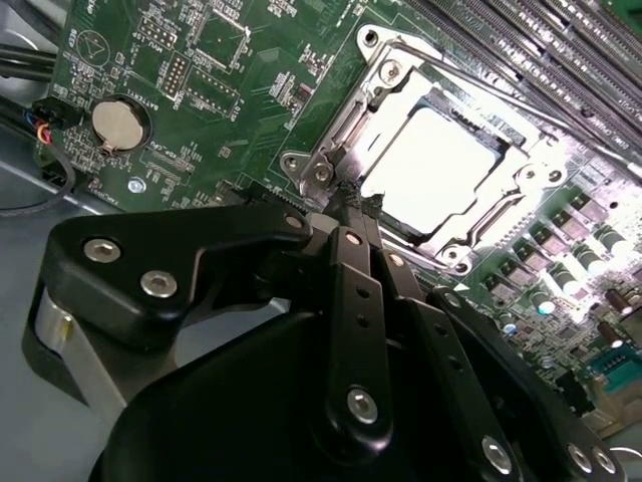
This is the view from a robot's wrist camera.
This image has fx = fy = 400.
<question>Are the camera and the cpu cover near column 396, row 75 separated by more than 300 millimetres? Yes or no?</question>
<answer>No</answer>
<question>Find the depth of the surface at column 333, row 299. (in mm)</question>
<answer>Approximately 86 millimetres</answer>
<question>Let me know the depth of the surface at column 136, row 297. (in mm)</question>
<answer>Approximately 68 millimetres</answer>
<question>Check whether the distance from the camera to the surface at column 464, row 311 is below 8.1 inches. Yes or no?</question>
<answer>Yes</answer>
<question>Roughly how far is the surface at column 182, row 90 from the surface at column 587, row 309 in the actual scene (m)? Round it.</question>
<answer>Approximately 0.21 metres</answer>
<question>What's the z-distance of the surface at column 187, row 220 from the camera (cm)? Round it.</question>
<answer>Approximately 9 centimetres</answer>
